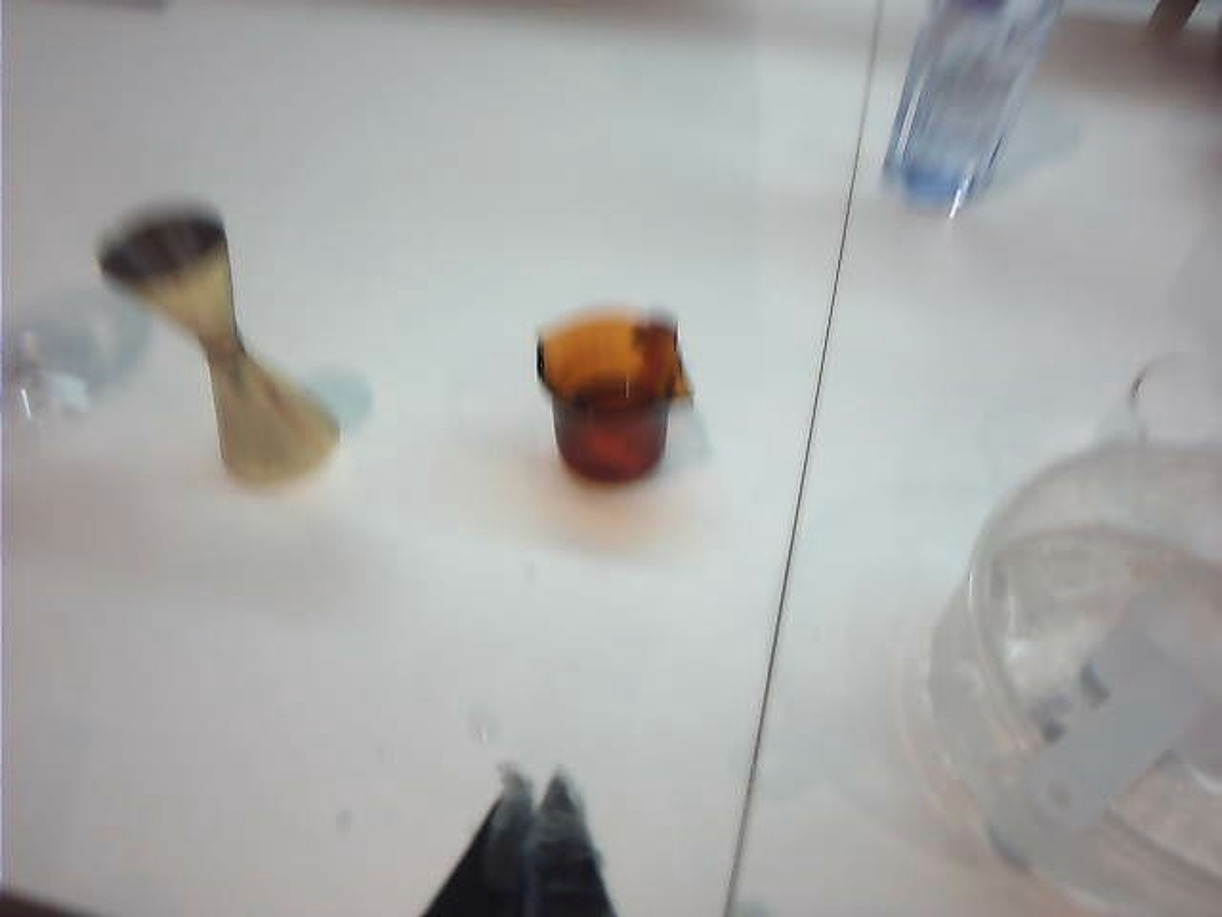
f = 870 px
(1) A vertical line starts at the photo's centre and slides sideways. To reach a side edge without ever crossing the shiny gold hourglass jigger, which way should it slide, left or right?
Solution: Right
(2) Stitching this image onto the right end of a panorama, would the shiny gold hourglass jigger sit nearer the stitch line than the far edge?
Solution: Yes
